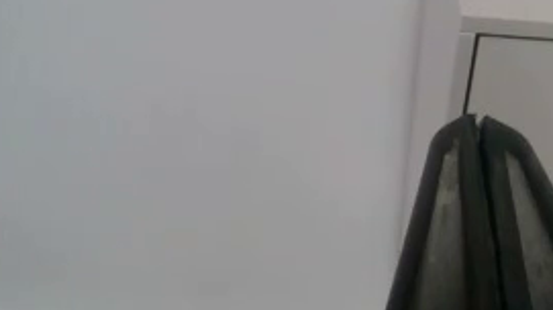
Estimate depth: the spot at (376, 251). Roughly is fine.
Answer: 70 cm
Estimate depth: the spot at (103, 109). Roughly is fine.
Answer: 63 cm
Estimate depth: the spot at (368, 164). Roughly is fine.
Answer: 63 cm
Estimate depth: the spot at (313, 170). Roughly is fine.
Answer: 64 cm
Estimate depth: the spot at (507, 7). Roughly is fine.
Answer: 28 cm
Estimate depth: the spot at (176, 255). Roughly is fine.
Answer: 74 cm
